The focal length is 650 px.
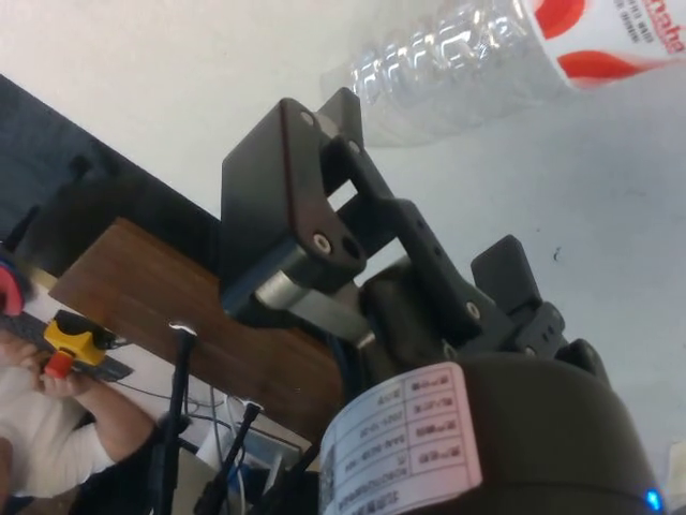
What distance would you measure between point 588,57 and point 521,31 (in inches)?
0.98

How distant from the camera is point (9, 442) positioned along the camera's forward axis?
1.528 m

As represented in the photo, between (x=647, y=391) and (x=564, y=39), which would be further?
(x=647, y=391)

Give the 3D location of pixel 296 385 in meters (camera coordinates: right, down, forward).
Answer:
(-0.072, 0.172, 0.959)

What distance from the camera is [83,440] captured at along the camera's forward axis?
1.549 meters

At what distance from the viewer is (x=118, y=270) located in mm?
824

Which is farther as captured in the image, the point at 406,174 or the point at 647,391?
the point at 647,391

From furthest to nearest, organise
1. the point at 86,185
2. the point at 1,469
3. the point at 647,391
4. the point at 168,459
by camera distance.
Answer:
the point at 86,185, the point at 1,469, the point at 168,459, the point at 647,391

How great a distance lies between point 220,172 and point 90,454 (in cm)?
127.3

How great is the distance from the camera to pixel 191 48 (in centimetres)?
38.7

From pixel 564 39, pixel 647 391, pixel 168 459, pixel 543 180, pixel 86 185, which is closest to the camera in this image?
pixel 564 39

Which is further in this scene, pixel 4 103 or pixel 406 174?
pixel 4 103

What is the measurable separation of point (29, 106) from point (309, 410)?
153.0 cm

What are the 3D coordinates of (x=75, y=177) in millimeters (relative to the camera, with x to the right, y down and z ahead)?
(-725, -246, 1767)

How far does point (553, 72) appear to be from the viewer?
23.9 cm

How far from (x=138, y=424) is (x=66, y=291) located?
651 millimetres

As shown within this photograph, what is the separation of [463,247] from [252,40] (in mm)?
199

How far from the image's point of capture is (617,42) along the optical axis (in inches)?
8.64

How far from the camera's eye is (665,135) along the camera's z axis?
0.322 m

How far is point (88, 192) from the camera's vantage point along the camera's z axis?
5.415 feet

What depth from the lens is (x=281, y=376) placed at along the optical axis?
947mm

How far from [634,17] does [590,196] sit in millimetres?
175

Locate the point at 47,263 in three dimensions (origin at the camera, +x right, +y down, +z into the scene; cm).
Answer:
(-71.1, -1.4, 157.2)
